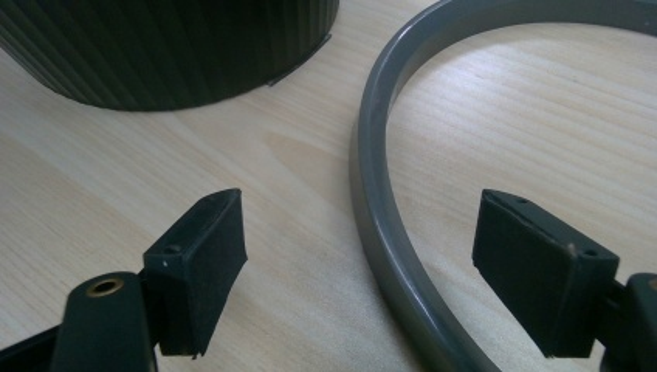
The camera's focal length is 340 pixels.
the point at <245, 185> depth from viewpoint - 14.5 cm
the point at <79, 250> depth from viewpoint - 13.1 cm
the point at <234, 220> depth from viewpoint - 8.8 cm
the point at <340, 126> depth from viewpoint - 16.2 cm
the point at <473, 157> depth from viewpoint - 15.2 cm
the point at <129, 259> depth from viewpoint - 12.9 cm
